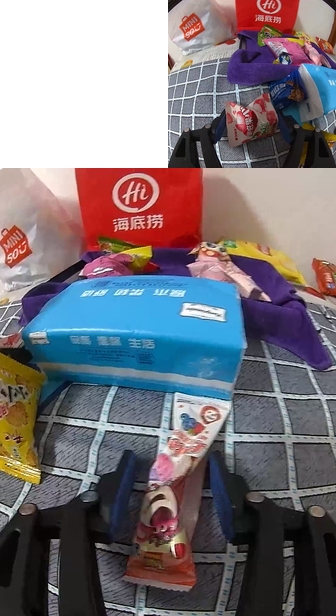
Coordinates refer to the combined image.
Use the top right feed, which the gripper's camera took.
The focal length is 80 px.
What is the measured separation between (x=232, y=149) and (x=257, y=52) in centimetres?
20.3

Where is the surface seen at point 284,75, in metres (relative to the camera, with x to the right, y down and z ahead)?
(0.057, -0.016, 0.129)

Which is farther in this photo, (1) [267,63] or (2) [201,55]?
(2) [201,55]

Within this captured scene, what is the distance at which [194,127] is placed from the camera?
3.67 inches

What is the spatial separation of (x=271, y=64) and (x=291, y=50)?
0.060 metres

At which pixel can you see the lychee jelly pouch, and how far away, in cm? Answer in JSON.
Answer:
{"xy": [249, 119], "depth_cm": 8.9}

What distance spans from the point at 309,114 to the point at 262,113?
7.3 centimetres

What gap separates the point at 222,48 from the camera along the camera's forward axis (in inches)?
9.19

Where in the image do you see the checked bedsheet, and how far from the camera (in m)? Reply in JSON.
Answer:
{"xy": [189, 90], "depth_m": 0.134}

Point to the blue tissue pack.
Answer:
(324, 87)

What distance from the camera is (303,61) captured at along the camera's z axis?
0.452 feet

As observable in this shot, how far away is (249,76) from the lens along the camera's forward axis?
0.417 feet

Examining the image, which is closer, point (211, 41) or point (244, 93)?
point (244, 93)

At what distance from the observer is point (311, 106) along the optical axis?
86mm

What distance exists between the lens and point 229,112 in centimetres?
9.6

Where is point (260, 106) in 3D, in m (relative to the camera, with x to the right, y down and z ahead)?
(0.011, 0.029, 0.099)

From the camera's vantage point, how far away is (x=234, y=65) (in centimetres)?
13.0

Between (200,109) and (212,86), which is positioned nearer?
(200,109)

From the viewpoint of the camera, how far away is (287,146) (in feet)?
0.272

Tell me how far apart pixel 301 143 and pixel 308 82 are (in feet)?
0.275
